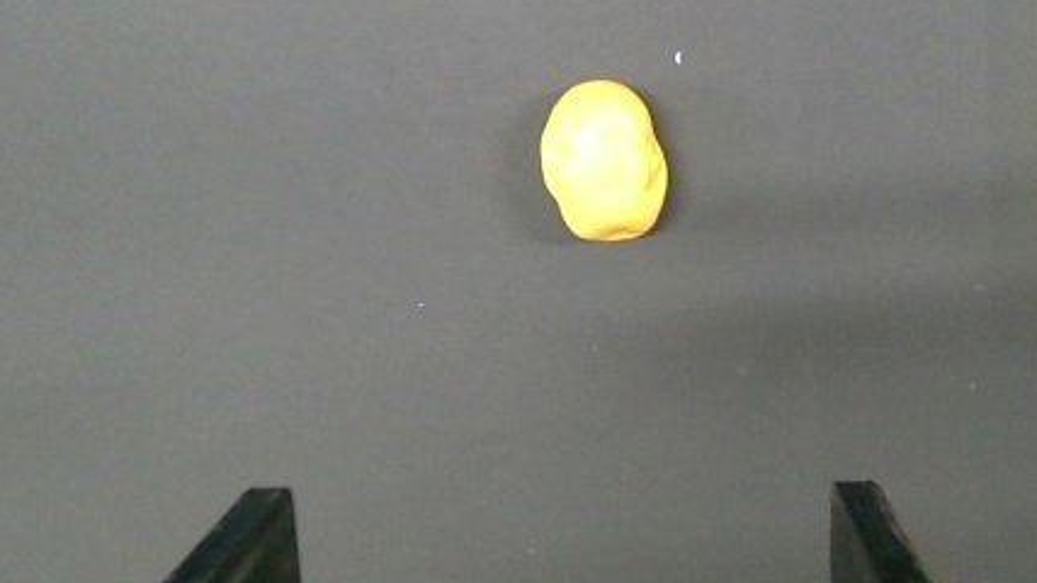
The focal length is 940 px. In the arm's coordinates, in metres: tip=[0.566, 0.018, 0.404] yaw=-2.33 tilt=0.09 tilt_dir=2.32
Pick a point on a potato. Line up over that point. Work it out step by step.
Potato: pixel (608, 159)
Going straight down, the gripper lands at: (611, 188)
Offset right in the picture ≈ -0.002 m
Offset up in the picture ≈ 0.016 m
Picture right, in the arm's axes = (cos(yaw), sin(yaw)) = (cos(-2.33), sin(-2.33)) = (-0.688, -0.725)
Picture up, in the arm's axes = (-sin(yaw), cos(yaw)) = (0.725, -0.688)
Move = offset right × picture right + offset up × picture up = -0.002 × (-0.688, -0.725) + 0.016 × (0.725, -0.688) = (0.013, -0.010) m
Goal = tip + move = (0.566, 0.018) + (0.013, -0.010) = (0.579, 0.008) m
Length of the move = √(0.013² + (-0.010)²) = 0.016 m
Lined up before moving (within 0.02 m)? 0.016 < 0.02, so yes
